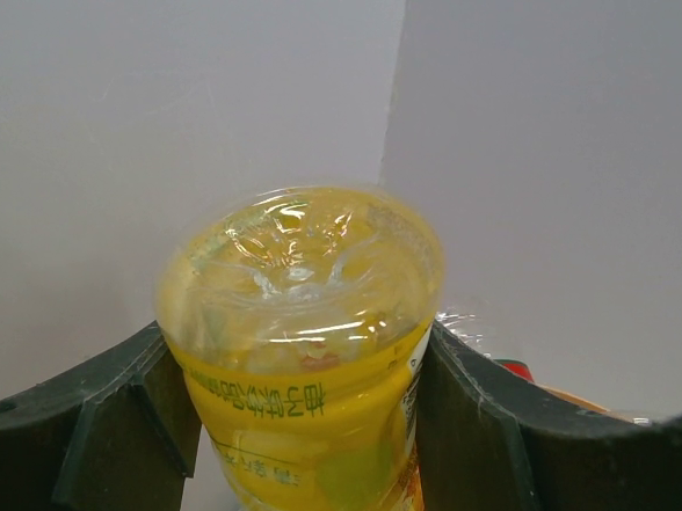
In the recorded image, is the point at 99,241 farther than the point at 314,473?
Yes

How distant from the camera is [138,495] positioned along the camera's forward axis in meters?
0.086

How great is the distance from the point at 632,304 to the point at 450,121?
0.215m

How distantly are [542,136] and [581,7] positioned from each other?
0.301 feet

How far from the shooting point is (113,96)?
0.206m

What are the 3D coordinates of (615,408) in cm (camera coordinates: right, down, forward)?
(25.6, 14.3, 47.4)

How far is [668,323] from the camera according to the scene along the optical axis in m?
0.418

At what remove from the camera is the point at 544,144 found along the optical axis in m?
0.399

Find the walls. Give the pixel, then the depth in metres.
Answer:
(59, 125), 0.190 metres

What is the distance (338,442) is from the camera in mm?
106

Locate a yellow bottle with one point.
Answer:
(298, 276)

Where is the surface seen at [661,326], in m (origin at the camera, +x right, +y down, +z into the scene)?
(0.265, 0.059, 0.421)

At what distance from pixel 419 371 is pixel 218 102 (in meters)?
0.197

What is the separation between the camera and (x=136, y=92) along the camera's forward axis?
0.215 meters

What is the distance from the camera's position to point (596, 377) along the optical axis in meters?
0.469

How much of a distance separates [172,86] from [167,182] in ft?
0.149

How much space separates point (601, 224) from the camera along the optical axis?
407 millimetres

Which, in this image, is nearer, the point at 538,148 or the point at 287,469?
the point at 287,469

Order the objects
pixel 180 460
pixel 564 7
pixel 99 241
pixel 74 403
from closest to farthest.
1. pixel 74 403
2. pixel 180 460
3. pixel 99 241
4. pixel 564 7
